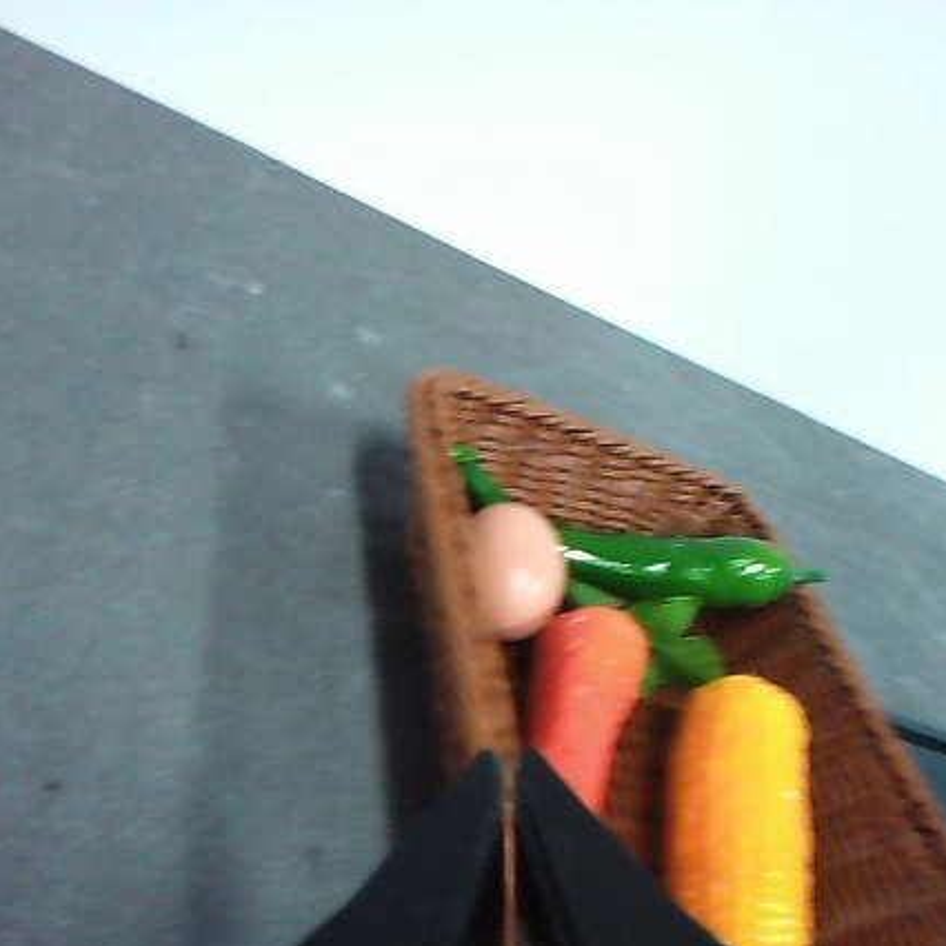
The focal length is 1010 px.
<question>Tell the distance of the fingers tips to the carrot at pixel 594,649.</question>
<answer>236 mm</answer>
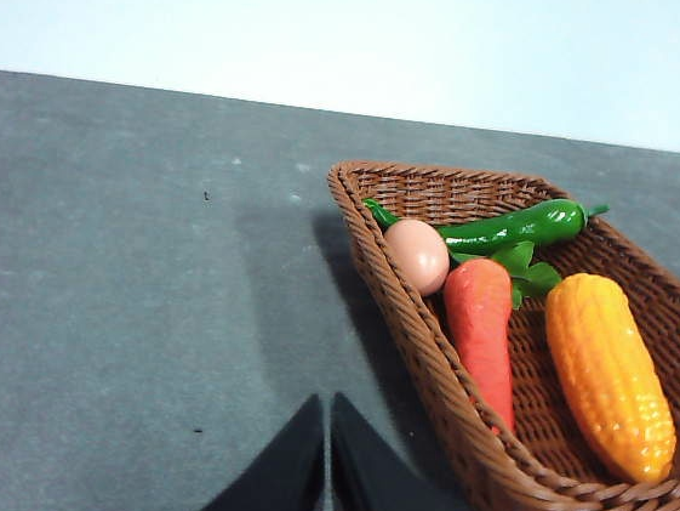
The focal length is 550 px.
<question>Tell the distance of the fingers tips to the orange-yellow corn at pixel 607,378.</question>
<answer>199 mm</answer>
